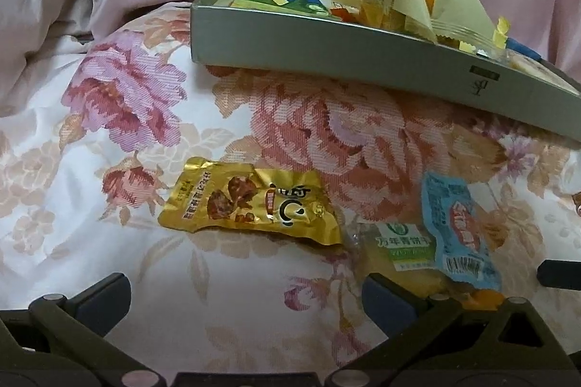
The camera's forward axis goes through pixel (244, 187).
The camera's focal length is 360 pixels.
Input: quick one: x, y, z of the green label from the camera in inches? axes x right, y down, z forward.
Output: [3.1, 1.2, 6.7]
